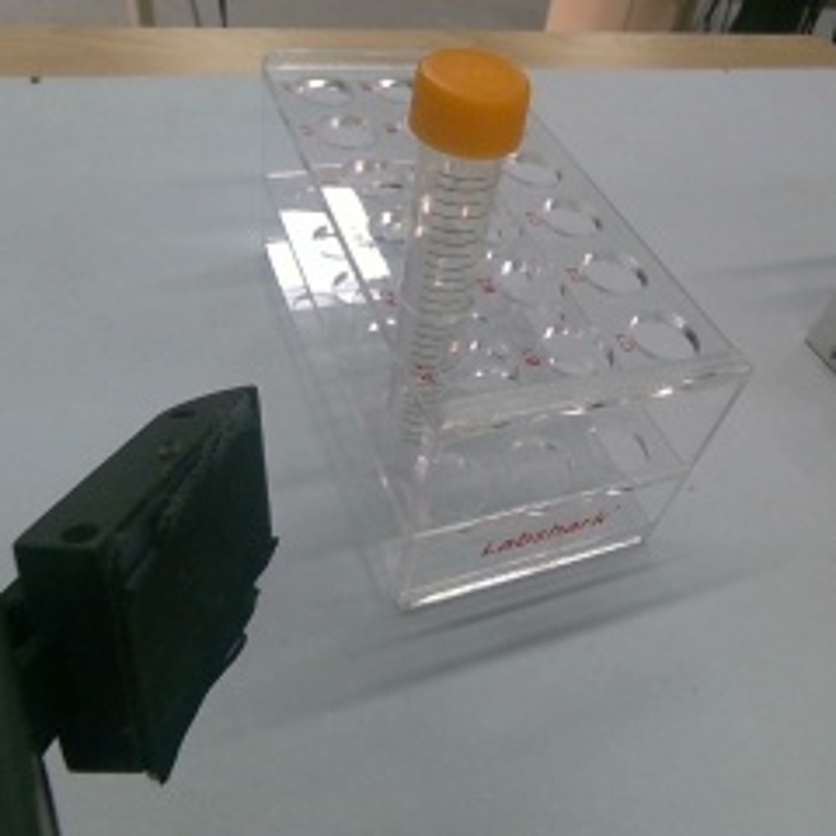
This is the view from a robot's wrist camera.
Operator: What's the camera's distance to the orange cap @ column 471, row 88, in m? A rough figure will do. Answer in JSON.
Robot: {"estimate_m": 0.13}
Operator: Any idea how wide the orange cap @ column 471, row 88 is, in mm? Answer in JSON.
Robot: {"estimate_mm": 19}
